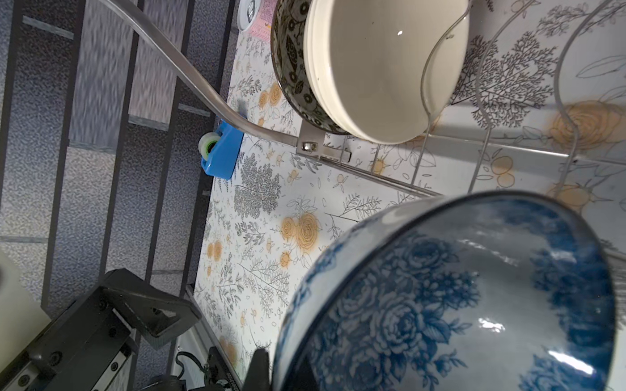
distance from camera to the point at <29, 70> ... 46 cm
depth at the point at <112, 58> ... 53 cm
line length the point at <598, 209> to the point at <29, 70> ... 73 cm
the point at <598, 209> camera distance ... 18 cm
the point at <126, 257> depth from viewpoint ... 61 cm
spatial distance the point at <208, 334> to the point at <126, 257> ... 24 cm
